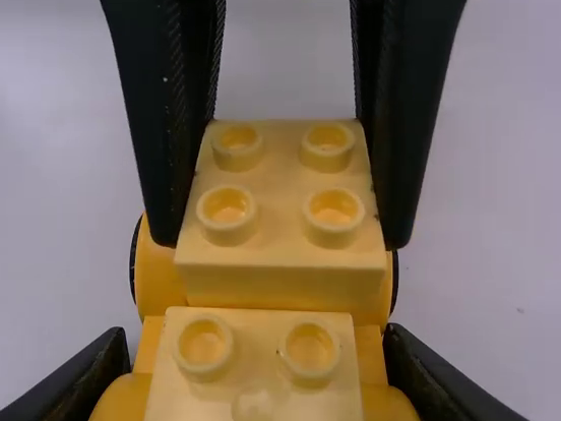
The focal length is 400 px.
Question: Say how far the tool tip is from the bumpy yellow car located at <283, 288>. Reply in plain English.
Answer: About 1.4 inches from the bumpy yellow car located at <283, 288>.

